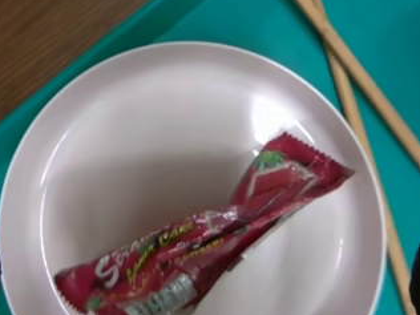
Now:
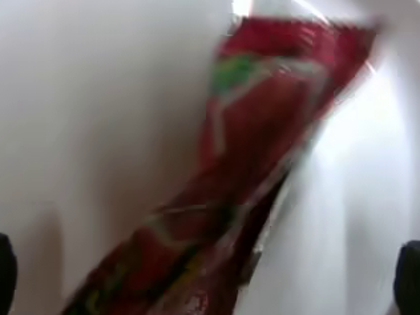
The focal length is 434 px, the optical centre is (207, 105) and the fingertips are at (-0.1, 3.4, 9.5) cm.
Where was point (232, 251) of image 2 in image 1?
[230, 250]
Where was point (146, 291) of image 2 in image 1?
[189, 245]
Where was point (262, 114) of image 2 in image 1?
[277, 186]
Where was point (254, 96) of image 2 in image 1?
[275, 175]
